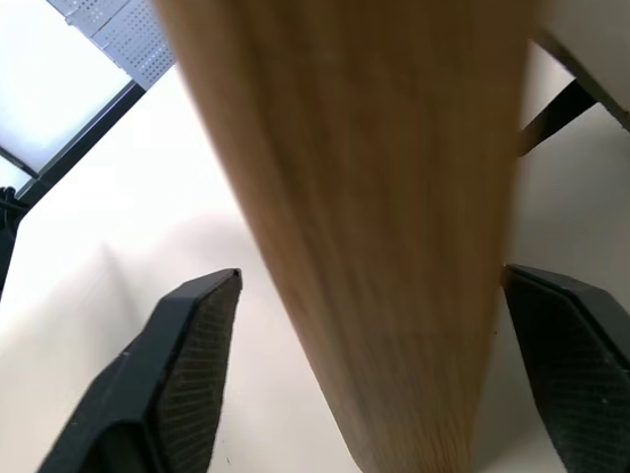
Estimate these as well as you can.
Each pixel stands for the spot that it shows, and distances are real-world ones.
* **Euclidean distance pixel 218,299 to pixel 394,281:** 4 cm
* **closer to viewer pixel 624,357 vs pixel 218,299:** Pixel 624,357
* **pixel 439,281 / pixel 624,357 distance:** 3 cm
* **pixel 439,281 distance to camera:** 6 cm
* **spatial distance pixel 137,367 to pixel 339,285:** 3 cm
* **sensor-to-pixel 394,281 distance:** 6 cm
